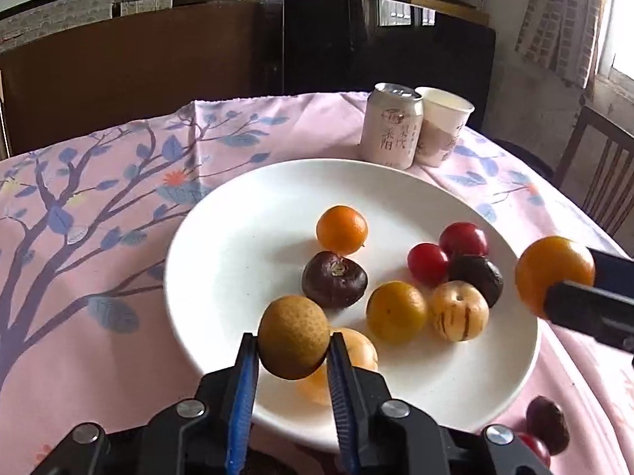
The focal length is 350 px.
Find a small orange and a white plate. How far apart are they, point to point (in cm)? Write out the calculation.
Small orange: pixel (341, 230), depth ≈ 23.7 cm
White plate: pixel (241, 250), depth ≈ 24.7 cm
Gap in the image plane ≈ 7.2 cm
Depth gap = 24.7 − 23.7 = 1.0 cm
Distance = √(gap in the image plane² + depth gap²) = √(7.2² + 1.0²) = 7.3 cm
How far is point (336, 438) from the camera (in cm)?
13.4
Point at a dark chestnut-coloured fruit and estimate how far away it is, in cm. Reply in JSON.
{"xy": [469, 268], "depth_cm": 20.8}
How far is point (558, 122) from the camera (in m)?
1.017
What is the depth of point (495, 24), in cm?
104.5
